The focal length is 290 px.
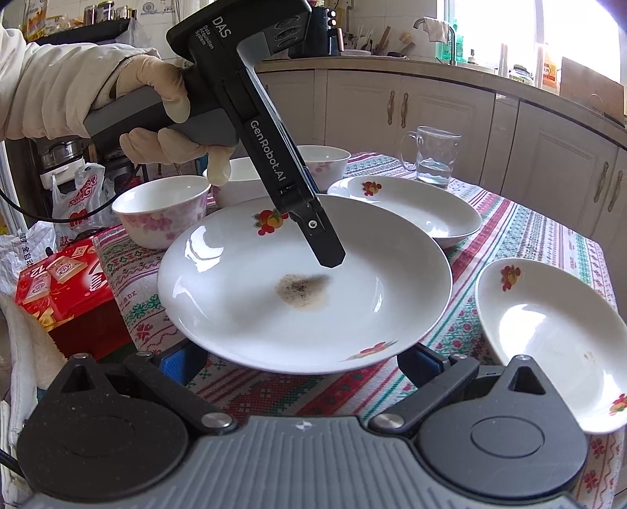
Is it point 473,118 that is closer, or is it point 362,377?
point 362,377

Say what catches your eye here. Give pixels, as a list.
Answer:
- stained plate (297, 282)

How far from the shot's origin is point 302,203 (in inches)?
5.88

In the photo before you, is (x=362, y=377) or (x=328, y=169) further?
(x=328, y=169)

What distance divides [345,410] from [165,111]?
0.720 ft

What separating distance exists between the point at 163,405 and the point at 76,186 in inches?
50.55

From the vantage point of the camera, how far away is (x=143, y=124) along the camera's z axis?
165mm

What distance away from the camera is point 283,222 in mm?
209

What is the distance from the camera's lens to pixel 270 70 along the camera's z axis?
1319 millimetres

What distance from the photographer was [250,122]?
134 millimetres

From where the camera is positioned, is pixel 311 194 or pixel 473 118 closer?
pixel 311 194

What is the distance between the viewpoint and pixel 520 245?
0.31m

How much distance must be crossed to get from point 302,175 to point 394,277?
8.3cm

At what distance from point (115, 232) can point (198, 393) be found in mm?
277

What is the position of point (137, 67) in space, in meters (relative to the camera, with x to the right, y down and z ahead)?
(-0.117, -0.142, 0.144)

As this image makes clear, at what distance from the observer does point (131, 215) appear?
23.4cm

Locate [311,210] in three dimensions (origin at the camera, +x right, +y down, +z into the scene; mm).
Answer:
(4, -32, 154)

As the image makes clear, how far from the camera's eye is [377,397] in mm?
154
